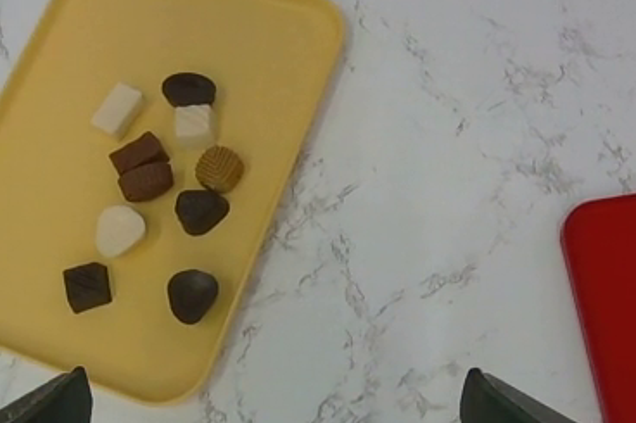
Input: To centre the yellow plastic tray located at [132, 18] by extending the frame, which side should I extend, right or left?
Output: left
Input: Is the chocolate located at [192, 287] in the direction the gripper goes when it moves right in the camera image?
Output: no
Input: If the image were rotated a full 360 degrees, which side would the yellow plastic tray located at [132, 18] be on, left or right?
Output: left
